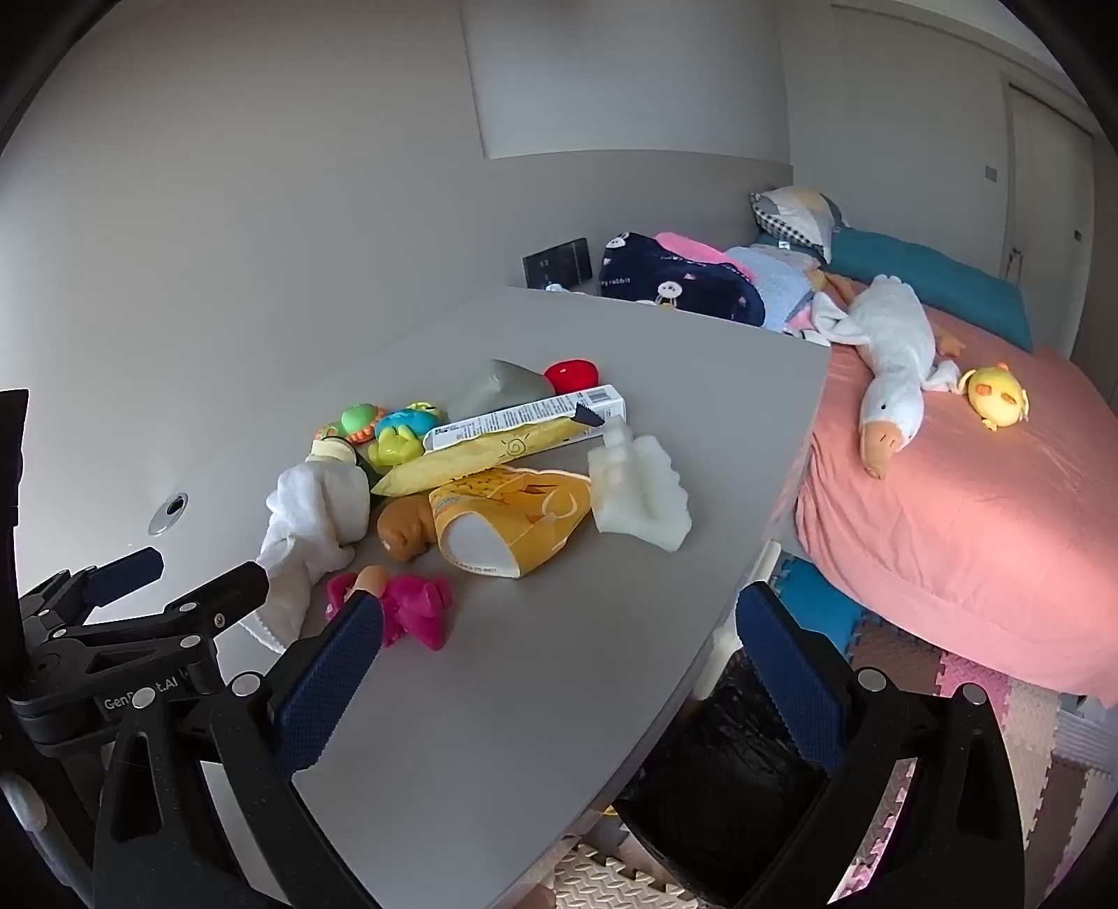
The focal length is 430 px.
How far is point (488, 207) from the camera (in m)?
0.56
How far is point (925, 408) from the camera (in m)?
0.71
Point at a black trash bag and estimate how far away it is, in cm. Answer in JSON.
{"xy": [720, 793], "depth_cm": 60.5}
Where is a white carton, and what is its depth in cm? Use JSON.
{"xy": [603, 399], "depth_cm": 30.8}
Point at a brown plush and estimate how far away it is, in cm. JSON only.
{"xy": [405, 525], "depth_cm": 23.4}
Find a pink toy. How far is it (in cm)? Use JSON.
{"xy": [413, 604], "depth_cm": 18.9}
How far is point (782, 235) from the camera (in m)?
1.47
